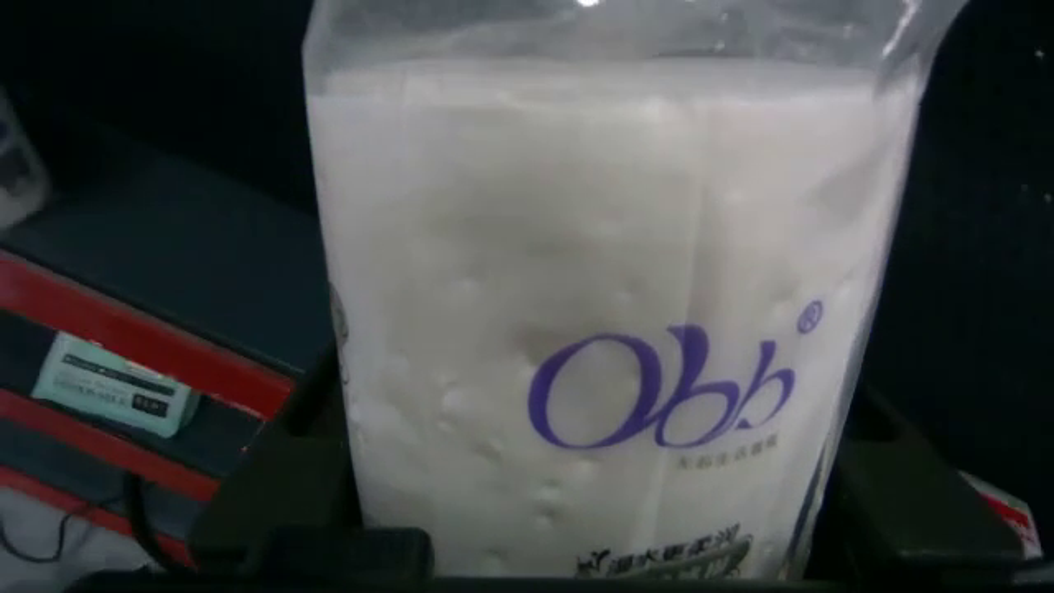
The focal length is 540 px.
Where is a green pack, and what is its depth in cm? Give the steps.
Location: (93, 381)
Endpoints: (44, 363), (189, 417)
Size in the image = √((189 - 44)² + (417 - 363)²) = 155 px
Actual size ≈ 18.2 cm
Distance from the camera = focal length × actual size / size in the image = 540 × 18.2 / 155 = 63.4 cm
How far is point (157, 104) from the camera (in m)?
0.43
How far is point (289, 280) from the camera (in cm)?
41.6
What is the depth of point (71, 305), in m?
0.38
